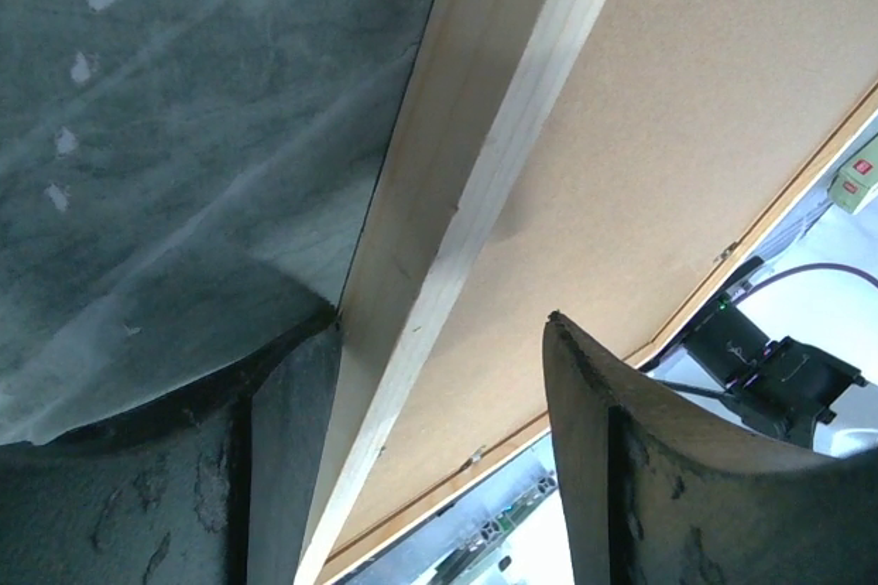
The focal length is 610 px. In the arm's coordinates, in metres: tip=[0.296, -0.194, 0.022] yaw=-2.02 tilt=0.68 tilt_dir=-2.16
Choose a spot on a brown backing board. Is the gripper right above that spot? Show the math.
Brown backing board: at (771, 4)
Going straight down, the gripper lands at: (400, 281)
Offset right in the image ≈ 0.124 m
Offset up in the image ≈ 0.033 m
Image right, in the arm's axes = (cos(yaw), sin(yaw)) = (cos(-2.02), sin(-2.02)) = (-0.434, -0.901)
Image up, in the arm's axes = (-sin(yaw), cos(yaw)) = (0.901, -0.434)
Move = offset right · image right + offset up · image up = 0.124 · (-0.434, -0.901) + 0.033 · (0.901, -0.434) = (-0.024, -0.126) m
Target = tip + move = (0.296, -0.194) + (-0.024, -0.126) = (0.272, -0.320) m
Distance to move = √((-0.024)² + (-0.126)²) = 0.128 m
Lined up (within 0.02 m)? 0.128 ≥ 0.02, so no
